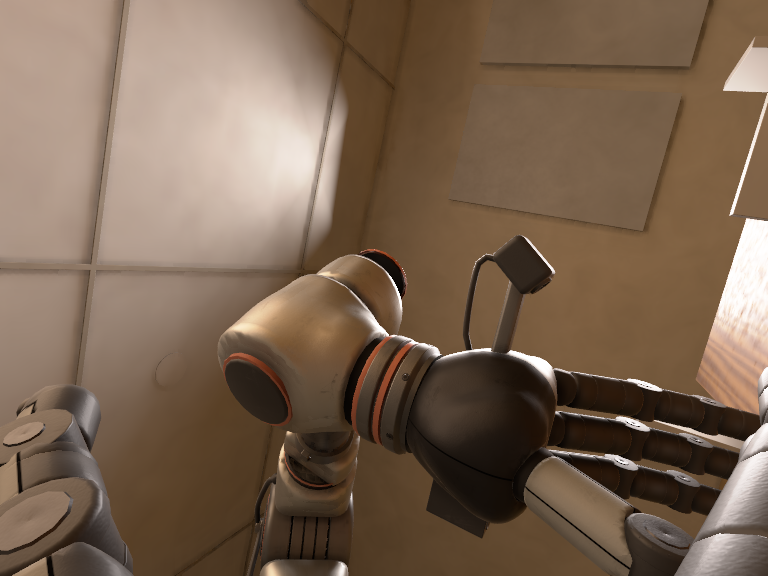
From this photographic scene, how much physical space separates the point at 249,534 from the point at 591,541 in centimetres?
490.9

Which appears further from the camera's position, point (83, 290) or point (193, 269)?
point (193, 269)

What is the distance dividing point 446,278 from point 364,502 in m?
2.67

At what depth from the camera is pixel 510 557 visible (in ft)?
13.50

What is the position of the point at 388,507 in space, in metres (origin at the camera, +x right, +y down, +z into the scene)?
(0.049, 2.384, 4.682)

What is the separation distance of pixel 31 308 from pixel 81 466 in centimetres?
259.6

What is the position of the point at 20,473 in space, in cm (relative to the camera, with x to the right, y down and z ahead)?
(-7.5, 3.8, 8.9)

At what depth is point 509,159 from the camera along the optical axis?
13.039 feet

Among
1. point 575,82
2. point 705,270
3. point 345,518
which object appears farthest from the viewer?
point 575,82

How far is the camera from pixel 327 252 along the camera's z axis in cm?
422.8

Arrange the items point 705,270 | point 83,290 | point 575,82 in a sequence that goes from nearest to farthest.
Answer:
point 83,290 → point 705,270 → point 575,82

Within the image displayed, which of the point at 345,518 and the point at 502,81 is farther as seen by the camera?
the point at 502,81

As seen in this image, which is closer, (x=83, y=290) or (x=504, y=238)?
(x=83, y=290)

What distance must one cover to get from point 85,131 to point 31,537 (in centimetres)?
261.0

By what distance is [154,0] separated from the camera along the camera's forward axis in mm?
2250

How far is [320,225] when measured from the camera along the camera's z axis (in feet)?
13.18

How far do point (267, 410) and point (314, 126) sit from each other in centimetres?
368.6

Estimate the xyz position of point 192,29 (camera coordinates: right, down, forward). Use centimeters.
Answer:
(-109.7, -148.1, 246.9)

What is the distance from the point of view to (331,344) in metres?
0.23

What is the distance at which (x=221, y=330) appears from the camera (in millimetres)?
3239

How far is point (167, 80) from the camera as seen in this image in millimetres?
2413

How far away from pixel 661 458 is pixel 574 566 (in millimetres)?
4628

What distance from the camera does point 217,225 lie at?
296.6 centimetres
